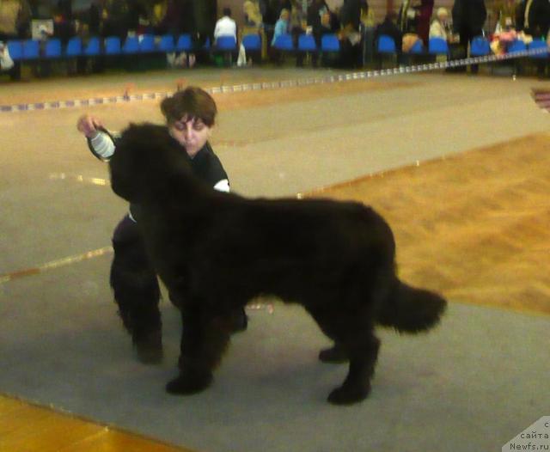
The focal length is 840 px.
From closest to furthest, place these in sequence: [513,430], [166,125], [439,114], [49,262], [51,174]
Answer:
[513,430], [166,125], [49,262], [51,174], [439,114]

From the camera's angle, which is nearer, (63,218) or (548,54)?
(63,218)

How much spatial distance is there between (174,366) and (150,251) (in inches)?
22.5

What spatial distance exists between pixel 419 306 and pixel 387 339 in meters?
0.49

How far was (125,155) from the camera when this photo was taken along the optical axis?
3.18m

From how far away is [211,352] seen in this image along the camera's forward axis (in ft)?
10.5

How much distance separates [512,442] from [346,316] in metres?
0.70

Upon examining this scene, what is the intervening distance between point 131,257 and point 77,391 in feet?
2.24

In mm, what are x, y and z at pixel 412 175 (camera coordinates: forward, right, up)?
(7285, 1190, 434)

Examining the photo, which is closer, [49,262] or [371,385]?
[371,385]

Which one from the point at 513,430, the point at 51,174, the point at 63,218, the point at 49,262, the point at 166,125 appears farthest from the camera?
the point at 51,174

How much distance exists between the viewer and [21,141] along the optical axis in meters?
9.28

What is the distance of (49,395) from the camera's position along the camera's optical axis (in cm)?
320

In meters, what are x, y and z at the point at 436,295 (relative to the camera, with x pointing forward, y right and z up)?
(3.37, 0.65, -0.28)

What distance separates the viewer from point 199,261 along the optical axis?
10.1 ft

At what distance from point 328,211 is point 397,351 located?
0.91 meters

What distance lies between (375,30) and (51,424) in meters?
17.1

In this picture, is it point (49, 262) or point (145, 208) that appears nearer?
point (145, 208)

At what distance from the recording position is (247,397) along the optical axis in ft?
10.5

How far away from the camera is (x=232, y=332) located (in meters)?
3.33

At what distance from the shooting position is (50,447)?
2.80m

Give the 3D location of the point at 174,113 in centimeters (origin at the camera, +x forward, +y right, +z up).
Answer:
(349, -41, 47)

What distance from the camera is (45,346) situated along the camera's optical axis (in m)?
3.71
